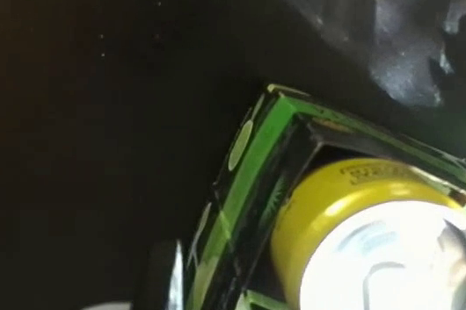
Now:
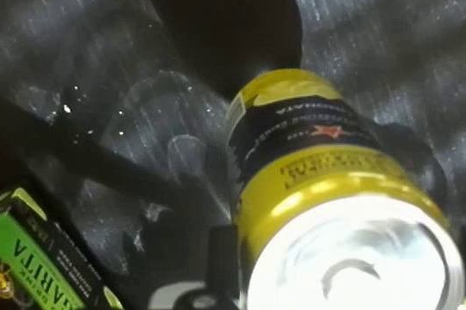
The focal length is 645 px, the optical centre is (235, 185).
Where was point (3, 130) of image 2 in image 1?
out of view
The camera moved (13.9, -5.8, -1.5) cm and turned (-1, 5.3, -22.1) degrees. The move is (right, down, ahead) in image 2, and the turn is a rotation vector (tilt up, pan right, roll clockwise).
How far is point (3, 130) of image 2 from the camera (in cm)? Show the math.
In image 1: out of view, so can't triangulate
Depth by eye ≈ 30.8 cm
